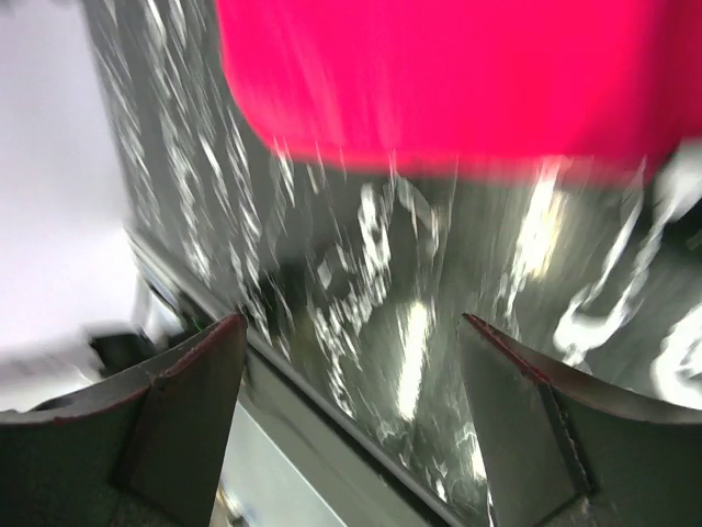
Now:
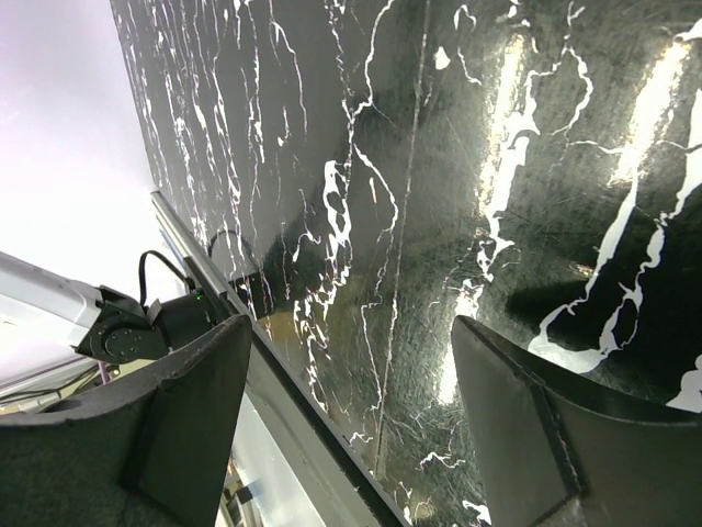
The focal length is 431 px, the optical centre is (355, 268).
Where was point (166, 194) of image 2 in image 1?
[156, 234]
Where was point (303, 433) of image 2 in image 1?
[324, 443]
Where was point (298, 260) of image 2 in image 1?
[330, 286]
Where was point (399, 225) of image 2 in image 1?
[439, 254]
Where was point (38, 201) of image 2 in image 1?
[18, 246]
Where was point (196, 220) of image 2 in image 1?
[197, 256]
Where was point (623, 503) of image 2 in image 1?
on the gripper
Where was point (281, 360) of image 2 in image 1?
[300, 378]
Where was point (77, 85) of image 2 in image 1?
[59, 131]
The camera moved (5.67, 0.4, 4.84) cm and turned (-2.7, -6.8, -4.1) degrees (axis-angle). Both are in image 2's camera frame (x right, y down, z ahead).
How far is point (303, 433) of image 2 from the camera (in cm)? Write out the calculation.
Match in image 1: (324, 443)
Lens distortion: small
Without the rotation = (324, 443) rotated by (2.7, 6.8, 4.1) degrees = (364, 418)
Disparity in x = 364 - 303 = 61 px
Pixels from centre = 364 - 355 = 9 px
Depth = (focal length * move right - pixels from centre * move ahead) / disparity = (431 * 5.67 - 9 * 4.84) / 61 = (2443.77 - 43.56) / 61 = 2400.21 / 61 = 39.3 cm
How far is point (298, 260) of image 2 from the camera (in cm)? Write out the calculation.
Match in image 1: (330, 286)
Lens distortion: small
Without the rotation = (330, 286) rotated by (2.7, 6.8, 4.1) degrees = (381, 266)
Disparity in x = 381 - 298 = 83 px
Pixels from centre = 381 - 355 = 26 px
Depth = (focal length * move right - pixels from centre * move ahead) / disparity = (431 * 5.67 - 26 * 4.84) / 83 = (2443.77 - 125.84) / 83 = 2317.93 / 83 = 27.9 cm
